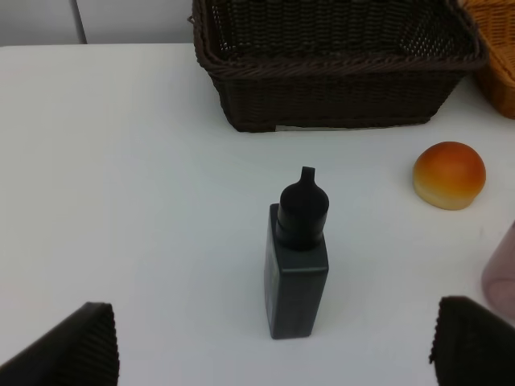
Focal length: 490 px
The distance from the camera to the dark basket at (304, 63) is 45.3 centimetres.
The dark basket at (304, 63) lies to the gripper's right.
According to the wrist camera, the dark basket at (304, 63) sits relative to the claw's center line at 1.1 centimetres up.
